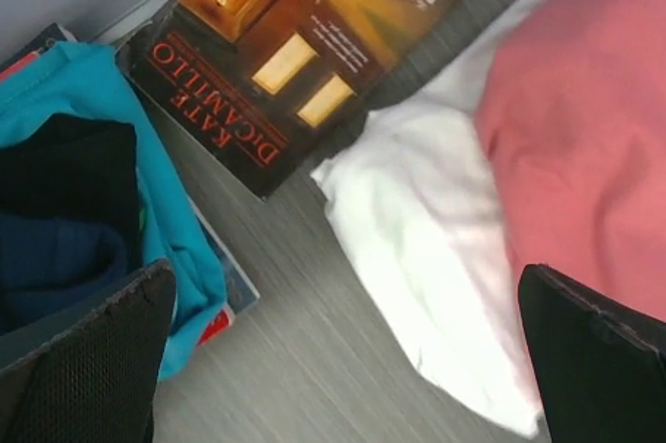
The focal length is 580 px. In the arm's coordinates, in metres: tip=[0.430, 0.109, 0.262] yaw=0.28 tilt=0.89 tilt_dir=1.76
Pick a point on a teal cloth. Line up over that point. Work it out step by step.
Teal cloth: pixel (78, 81)
Where the gripper would land: (314, 238)
Gap right in the picture ≈ -0.137 m
Gap up in the picture ≈ 0.092 m
Picture right, in the arm's axes = (cos(yaw), sin(yaw)) = (cos(0.28), sin(0.28)) = (0.961, 0.276)
Picture up, in the arm's axes = (-sin(yaw), cos(yaw)) = (-0.276, 0.961)
Move = gap right * picture right + gap up * picture up = -0.137 * (0.961, 0.276) + 0.092 * (-0.276, 0.961) = (-0.157, 0.051) m
Goal = tip + move = (0.430, 0.109) + (-0.157, 0.051) = (0.273, 0.160) m
Length of the move = sqrt((-0.157)^2 + 0.051^2) = 0.165 m
Already lined up (within 0.02 m)? 0.165 >= 0.02, so no
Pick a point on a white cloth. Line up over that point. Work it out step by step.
White cloth: pixel (414, 206)
Where the gripper would land: (314, 238)
Gap right in the picture ≈ 0.059 m
Gap up in the picture ≈ 0.021 m
Picture right, in the arm's axes = (cos(yaw), sin(yaw)) = (cos(0.28), sin(0.28)) = (0.961, 0.276)
Picture up, in the arm's axes = (-sin(yaw), cos(yaw)) = (-0.276, 0.961)
Move = gap right * picture right + gap up * picture up = 0.059 * (0.961, 0.276) + 0.021 * (-0.276, 0.961) = (0.051, 0.036) m
Goal = tip + move = (0.430, 0.109) + (0.051, 0.036) = (0.481, 0.145) m
Length of the move = sqrt(0.051^2 + 0.036^2) = 0.062 m
Already lined up (within 0.02 m)? 0.062 >= 0.02, so no
